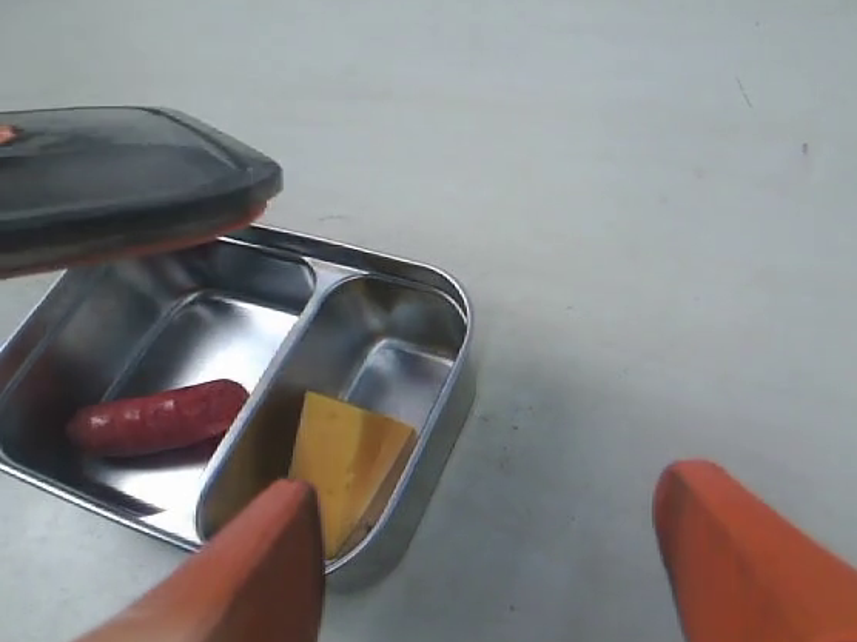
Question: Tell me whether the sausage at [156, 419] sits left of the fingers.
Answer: Yes

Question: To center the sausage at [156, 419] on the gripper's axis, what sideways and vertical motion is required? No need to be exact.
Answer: 16 cm left; 10 cm down

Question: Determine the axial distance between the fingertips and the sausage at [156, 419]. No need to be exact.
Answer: 23 cm

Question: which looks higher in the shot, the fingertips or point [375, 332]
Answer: Point [375, 332]

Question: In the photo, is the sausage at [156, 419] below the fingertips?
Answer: No

